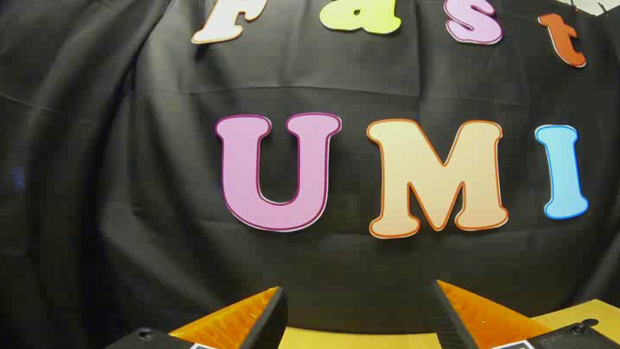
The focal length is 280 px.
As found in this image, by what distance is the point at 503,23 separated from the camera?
57.7 cm

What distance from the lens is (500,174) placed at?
575 millimetres

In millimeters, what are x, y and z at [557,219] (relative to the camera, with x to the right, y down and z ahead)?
(656, 151, 520)

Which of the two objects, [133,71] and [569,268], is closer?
[569,268]

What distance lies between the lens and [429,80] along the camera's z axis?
2.047ft

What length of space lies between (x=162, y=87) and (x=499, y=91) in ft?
3.183

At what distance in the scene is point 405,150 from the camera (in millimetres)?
622

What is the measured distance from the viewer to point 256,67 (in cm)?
69.0

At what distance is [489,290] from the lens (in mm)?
559

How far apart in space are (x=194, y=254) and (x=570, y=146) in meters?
1.115

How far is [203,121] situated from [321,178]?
371 mm

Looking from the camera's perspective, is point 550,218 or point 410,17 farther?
point 410,17

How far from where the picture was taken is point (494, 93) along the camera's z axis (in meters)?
0.587

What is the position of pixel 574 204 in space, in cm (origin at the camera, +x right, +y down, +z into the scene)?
(71.7, 10.7, 50.4)

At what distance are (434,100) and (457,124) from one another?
0.092 meters

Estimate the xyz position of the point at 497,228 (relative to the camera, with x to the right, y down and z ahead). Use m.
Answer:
(0.459, 0.160, 0.565)

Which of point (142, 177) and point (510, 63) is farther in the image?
point (142, 177)

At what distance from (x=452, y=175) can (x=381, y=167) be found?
176 mm

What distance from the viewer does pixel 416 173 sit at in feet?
2.020

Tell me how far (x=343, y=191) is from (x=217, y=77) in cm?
49.5

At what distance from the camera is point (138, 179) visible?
2.356 ft
